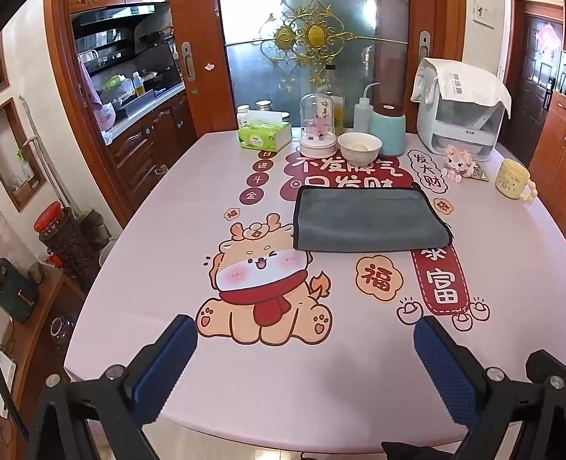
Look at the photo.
Input: Camera distance of the white bowl at pixel column 358, row 147 (millimetres)? No need to be exact.
Output: 627
Input: Estimate the camera's range to the grey towel at pixel column 369, row 220. (Unit: millimetres) No need to be exact.
Output: 469
Input: How far would I have to move to get from the pink plush toy at pixel column 458, row 161 to the grey towel at pixel column 369, row 220 in a straight line (millimetres)? No need to be exact.
Output: 336
